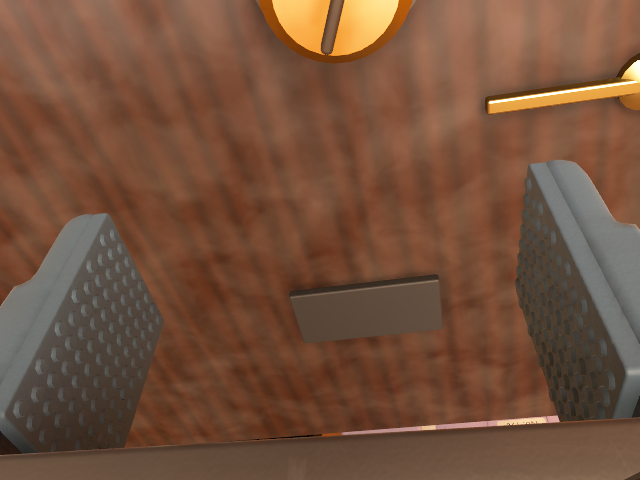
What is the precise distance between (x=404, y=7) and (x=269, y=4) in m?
0.058

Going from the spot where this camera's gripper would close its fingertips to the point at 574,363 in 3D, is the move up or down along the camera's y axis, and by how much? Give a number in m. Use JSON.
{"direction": "down", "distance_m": 0.019}

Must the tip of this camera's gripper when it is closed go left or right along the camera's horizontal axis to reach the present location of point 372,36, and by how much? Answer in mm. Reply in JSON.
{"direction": "right", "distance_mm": 23}

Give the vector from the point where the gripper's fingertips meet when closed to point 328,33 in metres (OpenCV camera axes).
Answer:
(0.003, -0.084, 0.085)

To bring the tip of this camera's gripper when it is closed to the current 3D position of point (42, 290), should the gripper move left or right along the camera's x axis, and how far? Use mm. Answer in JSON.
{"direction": "left", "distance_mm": 54}

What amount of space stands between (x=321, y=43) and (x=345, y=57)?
33 mm

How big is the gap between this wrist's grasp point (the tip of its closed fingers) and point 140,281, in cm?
4.6

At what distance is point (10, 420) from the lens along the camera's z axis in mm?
87

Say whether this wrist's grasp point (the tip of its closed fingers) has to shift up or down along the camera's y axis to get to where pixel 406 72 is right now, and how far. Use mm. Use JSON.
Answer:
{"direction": "up", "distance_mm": 102}

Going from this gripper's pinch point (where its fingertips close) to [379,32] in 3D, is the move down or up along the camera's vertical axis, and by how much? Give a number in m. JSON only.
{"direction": "up", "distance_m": 0.094}

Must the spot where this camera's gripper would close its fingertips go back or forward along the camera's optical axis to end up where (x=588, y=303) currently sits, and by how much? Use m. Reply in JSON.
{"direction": "back", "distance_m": 0.045}

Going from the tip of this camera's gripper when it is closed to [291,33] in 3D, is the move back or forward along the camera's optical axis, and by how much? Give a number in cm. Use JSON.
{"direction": "forward", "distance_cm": 11.1}

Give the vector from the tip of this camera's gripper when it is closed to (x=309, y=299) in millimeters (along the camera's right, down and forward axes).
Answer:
(-9, 45, 311)

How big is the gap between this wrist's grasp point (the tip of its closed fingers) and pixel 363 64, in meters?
0.220

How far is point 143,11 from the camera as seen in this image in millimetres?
306

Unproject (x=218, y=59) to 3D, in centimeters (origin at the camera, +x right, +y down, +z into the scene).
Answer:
(-5.9, -10.6, 32.3)

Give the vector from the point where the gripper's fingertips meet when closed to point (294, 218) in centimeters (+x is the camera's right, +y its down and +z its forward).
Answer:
(-1.9, -1.8, 26.8)

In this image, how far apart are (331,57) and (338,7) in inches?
1.64

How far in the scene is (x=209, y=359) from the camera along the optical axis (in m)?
0.510

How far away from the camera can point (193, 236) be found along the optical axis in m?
0.413
